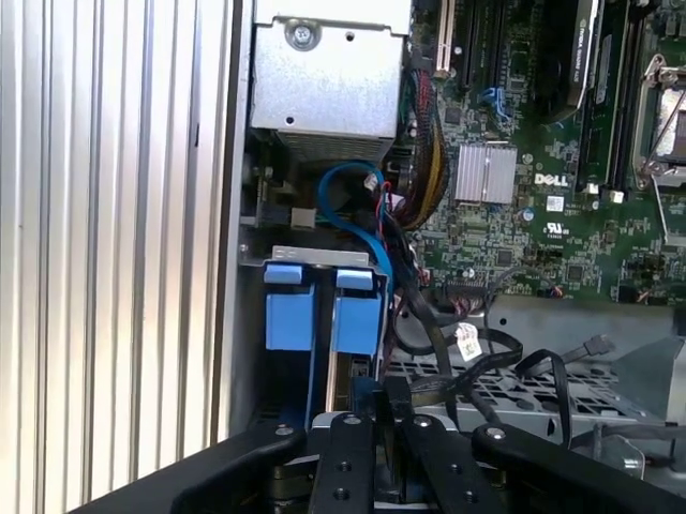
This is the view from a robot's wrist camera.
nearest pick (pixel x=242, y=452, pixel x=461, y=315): Pixel x=242, y=452.
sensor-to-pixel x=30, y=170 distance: 0.339 metres.
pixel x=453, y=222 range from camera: 0.328 metres.
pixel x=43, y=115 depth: 0.336 metres.
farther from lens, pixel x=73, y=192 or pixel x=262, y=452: Pixel x=73, y=192.
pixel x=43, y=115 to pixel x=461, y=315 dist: 0.368 metres.
